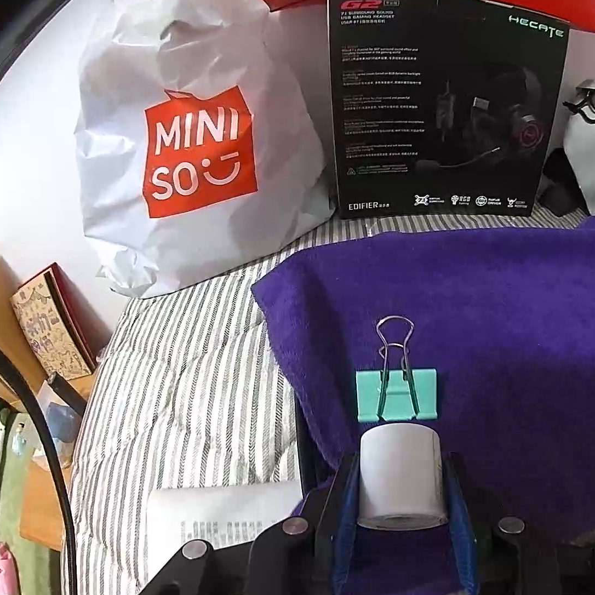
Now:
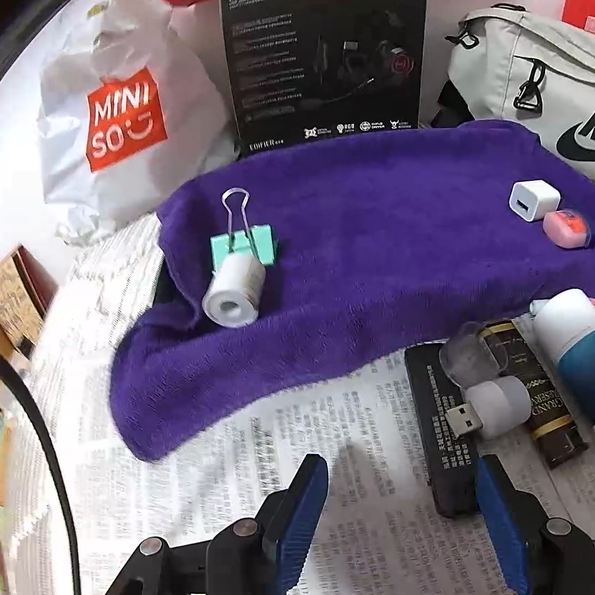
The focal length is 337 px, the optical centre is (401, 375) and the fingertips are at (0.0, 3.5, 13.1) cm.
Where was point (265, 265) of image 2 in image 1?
[431, 425]
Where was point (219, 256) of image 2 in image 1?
[367, 401]
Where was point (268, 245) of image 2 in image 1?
[431, 392]
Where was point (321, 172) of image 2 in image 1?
[457, 269]
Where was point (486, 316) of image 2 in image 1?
out of view
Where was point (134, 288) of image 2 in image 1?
[225, 397]
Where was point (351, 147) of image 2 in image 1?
[489, 241]
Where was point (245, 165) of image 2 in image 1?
[368, 245]
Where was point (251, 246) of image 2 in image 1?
[411, 393]
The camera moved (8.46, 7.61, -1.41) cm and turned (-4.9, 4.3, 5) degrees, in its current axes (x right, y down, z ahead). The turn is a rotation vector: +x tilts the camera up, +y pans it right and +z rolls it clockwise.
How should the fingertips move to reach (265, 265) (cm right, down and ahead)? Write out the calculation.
Match in image 1: (431, 425)
Lens distortion: too large to triangulate
Depth by eye ≈ 19.1 cm
Right of the camera ≈ -8.5 cm
Down from the camera ≈ -6.9 cm
Offset = (right, down, depth) − fingertips = (-8.5, -6.9, 19.1) − (0.0, 3.5, 13.1) = (-8.5, -10.4, 6.0) cm
Between the fingers? no
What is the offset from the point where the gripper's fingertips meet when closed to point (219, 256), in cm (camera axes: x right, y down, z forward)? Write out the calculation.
Match in image 1: (367, 401)
Lens distortion: too large to triangulate
Depth by eye ≈ 18.1 cm
Right of the camera ≈ -11.5 cm
Down from the camera ≈ -7.5 cm
Offset = (right, down, depth) − fingertips = (-11.5, -7.5, 18.1) − (0.0, 3.5, 13.1) = (-11.5, -11.0, 5.0) cm
Between the fingers? no
